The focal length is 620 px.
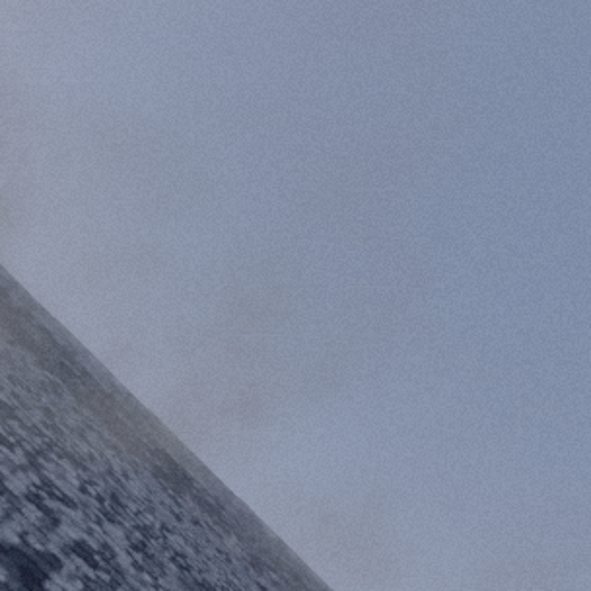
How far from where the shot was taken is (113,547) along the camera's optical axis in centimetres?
694

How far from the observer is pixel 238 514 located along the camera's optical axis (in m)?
10.4

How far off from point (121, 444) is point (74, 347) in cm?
214

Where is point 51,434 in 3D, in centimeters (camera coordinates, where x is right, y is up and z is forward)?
(-327, -189, 794)

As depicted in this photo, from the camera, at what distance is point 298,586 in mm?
10125

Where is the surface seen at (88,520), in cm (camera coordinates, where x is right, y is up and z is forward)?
(-246, -269, 699)

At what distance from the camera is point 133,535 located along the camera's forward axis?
747 cm

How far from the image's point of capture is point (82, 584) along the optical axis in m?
5.98

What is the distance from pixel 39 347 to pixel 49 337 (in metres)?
0.35

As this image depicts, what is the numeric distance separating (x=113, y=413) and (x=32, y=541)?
163 inches

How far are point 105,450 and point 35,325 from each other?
2.77 metres

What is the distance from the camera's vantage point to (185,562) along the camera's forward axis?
7.92 metres

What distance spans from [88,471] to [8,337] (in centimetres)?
280

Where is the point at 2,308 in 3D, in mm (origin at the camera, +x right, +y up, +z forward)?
(-4853, -258, 9971)

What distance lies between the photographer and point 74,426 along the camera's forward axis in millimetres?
8634

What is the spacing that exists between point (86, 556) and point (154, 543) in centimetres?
144

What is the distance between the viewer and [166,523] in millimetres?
8374

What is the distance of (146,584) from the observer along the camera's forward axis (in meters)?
6.85
